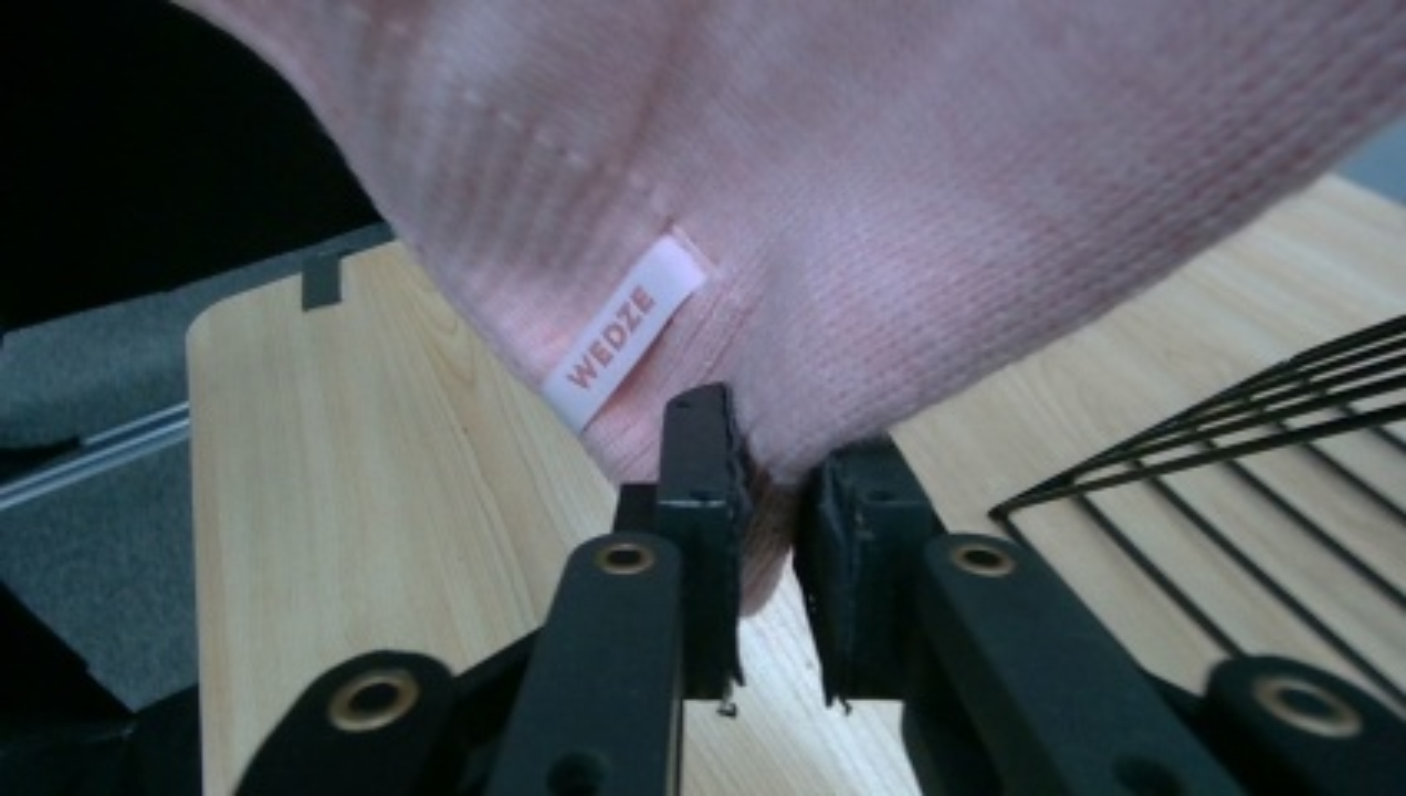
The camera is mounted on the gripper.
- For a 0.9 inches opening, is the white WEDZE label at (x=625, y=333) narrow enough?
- Yes.
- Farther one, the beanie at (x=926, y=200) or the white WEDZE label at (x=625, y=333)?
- The white WEDZE label.
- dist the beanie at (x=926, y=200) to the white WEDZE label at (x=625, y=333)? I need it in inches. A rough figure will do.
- Approx. 3 inches.
